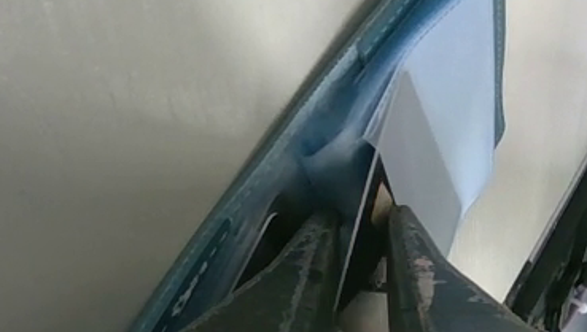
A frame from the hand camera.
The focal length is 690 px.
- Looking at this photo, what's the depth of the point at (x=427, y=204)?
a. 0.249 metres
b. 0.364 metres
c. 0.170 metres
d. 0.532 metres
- c
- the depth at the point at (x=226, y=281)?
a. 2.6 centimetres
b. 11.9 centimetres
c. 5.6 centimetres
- b
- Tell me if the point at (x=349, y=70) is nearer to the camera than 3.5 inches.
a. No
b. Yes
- a
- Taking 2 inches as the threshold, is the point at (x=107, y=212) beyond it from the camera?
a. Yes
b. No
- a
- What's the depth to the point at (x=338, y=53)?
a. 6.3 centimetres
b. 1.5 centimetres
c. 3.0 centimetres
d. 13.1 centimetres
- d
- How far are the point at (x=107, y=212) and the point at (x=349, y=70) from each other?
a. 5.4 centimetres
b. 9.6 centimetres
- a
